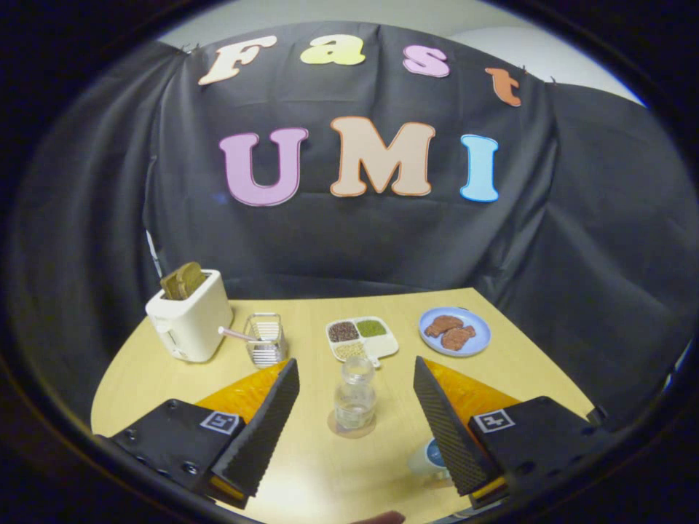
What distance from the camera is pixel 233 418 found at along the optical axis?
63 millimetres

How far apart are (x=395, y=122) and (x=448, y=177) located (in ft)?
0.937

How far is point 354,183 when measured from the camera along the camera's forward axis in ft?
2.338

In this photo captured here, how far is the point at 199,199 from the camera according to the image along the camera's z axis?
652mm

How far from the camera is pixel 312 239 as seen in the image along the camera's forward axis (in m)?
0.763

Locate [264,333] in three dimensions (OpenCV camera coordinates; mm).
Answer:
(-180, 170, 458)

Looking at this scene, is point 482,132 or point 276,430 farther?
point 482,132

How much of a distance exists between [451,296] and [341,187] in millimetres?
531

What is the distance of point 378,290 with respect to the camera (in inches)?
33.51

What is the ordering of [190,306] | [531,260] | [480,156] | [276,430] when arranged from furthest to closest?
[531,260] > [480,156] > [190,306] > [276,430]

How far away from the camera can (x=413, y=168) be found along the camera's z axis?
2.326 feet

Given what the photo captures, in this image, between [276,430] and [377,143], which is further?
[377,143]

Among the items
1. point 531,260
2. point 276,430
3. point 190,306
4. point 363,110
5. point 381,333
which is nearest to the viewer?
point 276,430

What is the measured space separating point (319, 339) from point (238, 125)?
76.0 cm

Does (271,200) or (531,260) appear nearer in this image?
(271,200)

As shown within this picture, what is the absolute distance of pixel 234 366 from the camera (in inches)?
15.82

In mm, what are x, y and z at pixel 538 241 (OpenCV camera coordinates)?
(872, -119, 853)

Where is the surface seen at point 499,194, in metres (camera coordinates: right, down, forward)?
(0.585, -0.315, 0.778)

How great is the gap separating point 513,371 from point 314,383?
0.427m

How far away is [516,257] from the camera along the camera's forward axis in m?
0.853

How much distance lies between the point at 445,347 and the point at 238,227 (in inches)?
28.07

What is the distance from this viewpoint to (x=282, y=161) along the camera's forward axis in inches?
25.86

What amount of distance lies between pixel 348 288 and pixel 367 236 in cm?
22.1
